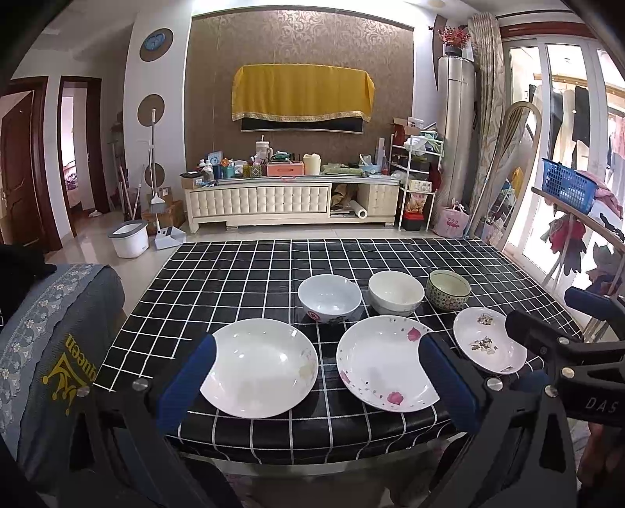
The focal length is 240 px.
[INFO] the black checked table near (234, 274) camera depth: 565 mm
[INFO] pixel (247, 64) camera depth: 1452 mm
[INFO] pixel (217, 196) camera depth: 1691 mm
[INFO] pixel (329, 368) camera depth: 348 mm
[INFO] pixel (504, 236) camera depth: 1580 mm
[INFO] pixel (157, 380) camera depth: 65 mm
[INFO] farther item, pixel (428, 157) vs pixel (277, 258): Pixel (428, 157)
